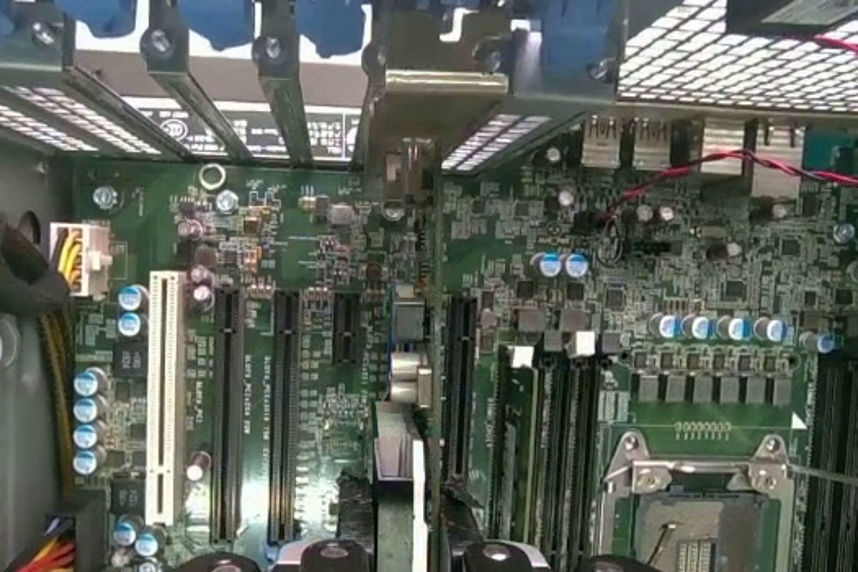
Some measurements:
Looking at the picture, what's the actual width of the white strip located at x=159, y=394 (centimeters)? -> 1.3
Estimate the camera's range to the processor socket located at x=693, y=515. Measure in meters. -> 0.241
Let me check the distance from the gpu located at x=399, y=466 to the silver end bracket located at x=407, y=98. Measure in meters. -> 0.076
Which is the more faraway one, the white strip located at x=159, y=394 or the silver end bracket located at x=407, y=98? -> white strip
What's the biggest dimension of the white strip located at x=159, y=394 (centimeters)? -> 8.6
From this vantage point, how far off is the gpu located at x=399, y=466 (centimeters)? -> 13.8
